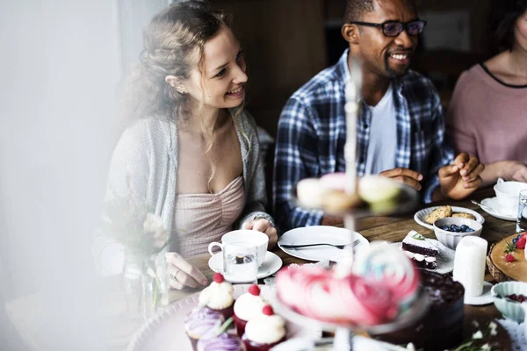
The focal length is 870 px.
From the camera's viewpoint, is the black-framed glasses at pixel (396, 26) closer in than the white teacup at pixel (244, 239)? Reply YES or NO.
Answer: NO.
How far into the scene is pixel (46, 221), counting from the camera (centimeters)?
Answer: Looks like 161.6 centimeters.
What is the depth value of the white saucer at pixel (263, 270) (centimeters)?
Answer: 162.6 centimeters from the camera.
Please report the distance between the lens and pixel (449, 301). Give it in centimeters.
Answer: That's 137.4 centimeters.
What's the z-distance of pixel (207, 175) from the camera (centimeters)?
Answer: Somewhere near 196.0 centimeters.
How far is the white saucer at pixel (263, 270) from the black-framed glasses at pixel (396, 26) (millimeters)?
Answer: I'd say 853 millimeters.
